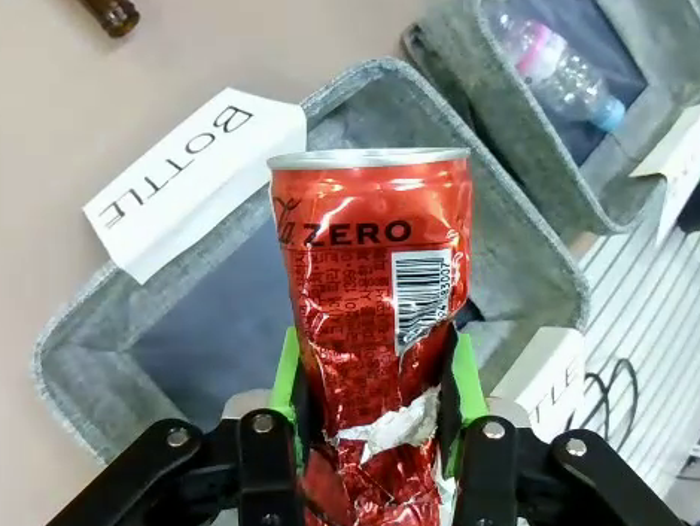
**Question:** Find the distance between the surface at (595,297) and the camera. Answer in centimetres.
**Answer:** 64.0 cm or so.

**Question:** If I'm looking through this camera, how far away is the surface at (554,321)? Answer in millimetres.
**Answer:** 351 mm, roughly.

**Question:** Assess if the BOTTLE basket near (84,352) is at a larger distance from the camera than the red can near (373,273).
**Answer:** Yes.

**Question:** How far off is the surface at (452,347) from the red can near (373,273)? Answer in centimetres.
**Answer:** 3.1 cm

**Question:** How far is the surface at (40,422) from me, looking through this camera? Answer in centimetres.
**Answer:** I'd say 31.6 cm.

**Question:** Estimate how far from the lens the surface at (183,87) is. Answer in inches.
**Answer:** Depth: 14.0 in.

